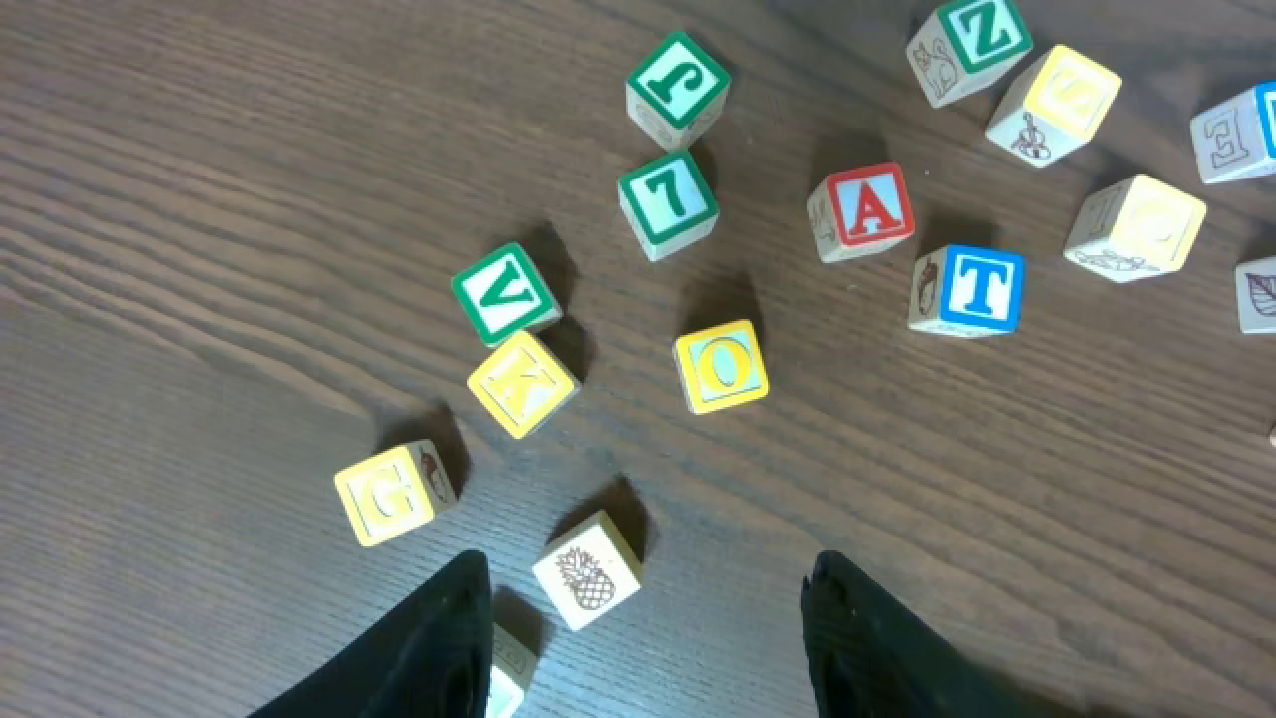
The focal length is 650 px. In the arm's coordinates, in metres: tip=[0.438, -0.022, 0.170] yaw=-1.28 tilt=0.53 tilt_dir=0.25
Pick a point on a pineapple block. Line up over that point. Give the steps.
Pineapple block: at (587, 569)
Where the gripper would land: (629, 473)
Error right in the image ≈ -0.016 m
Error up in the image ≈ -0.032 m
Image right, in the arm's axes = (cos(yaw), sin(yaw)) = (cos(-1.28), sin(-1.28)) = (0.287, -0.958)
Image up, in the arm's axes = (-sin(yaw), cos(yaw)) = (0.958, 0.287)
Move = error right × image right + error up × image up = -0.016 × (0.287, -0.958) + (-0.032) × (0.958, 0.287) = (-0.035, 0.006) m
Goal = tip + move = (0.438, -0.022) + (-0.035, 0.006) = (0.403, -0.016) m
Length of the move = √((-0.035)² + 0.006²) = 0.036 m
Lined up to begin with (within 0.02 m)? 0.036 ≥ 0.02, so no
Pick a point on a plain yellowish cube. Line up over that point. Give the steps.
Plain yellowish cube: at (395, 491)
Where the gripper would land: (629, 473)
Error right in the image ≈ -0.087 m
Error up in the image ≈ -0.004 m
Image right, in the arm's axes = (cos(yaw), sin(yaw)) = (cos(-1.28), sin(-1.28)) = (0.287, -0.958)
Image up, in the arm's axes = (-sin(yaw), cos(yaw)) = (0.958, 0.287)
Move = error right × image right + error up × image up = -0.087 × (0.287, -0.958) + (-0.004) × (0.958, 0.287) = (-0.029, 0.082) m
Goal = tip + move = (0.438, -0.022) + (-0.029, 0.082) = (0.409, 0.060) m
Length of the move = √((-0.029)² + 0.082²) = 0.087 m
Lined up to begin with (within 0.02 m)? 0.087 ≥ 0.02, so no
